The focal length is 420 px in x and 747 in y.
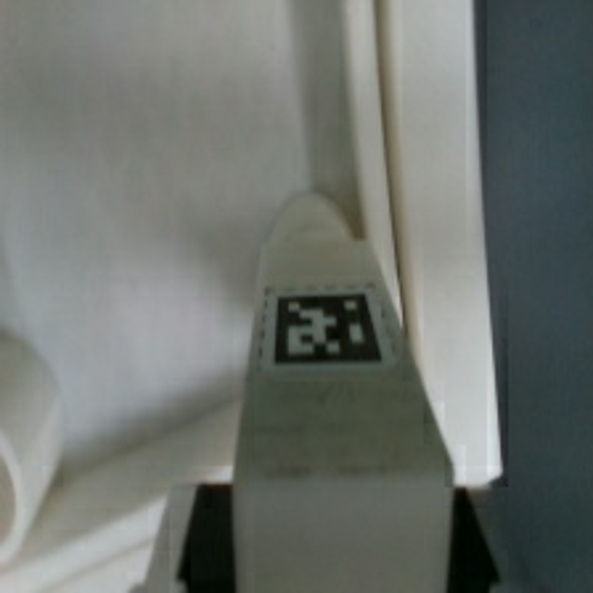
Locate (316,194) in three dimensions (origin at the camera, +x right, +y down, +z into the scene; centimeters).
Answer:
(0.5, -1.8, 14.0)

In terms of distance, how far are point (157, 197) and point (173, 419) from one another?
1.88 inches

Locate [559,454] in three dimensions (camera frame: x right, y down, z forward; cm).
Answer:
(10.1, 3.6, 16.4)

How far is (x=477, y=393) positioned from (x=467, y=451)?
0.45 inches

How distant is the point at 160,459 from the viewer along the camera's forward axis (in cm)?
14.9

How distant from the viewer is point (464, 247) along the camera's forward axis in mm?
117

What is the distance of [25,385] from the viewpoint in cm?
14.5

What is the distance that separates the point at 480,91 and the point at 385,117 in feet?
0.151

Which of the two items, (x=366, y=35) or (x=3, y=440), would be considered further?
(x=3, y=440)

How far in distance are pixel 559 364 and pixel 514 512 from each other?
0.038 meters

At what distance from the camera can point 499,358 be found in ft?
0.511

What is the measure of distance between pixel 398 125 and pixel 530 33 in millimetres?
58

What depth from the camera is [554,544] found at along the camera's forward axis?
0.172 metres

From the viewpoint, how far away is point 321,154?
0.139 meters

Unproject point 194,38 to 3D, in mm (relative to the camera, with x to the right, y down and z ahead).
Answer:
(-34, -45, 132)

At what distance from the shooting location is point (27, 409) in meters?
0.142

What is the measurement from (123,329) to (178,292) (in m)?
0.022

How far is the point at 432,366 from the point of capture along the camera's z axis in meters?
0.124

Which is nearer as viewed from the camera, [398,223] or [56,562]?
[398,223]

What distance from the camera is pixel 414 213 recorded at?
4.53 inches
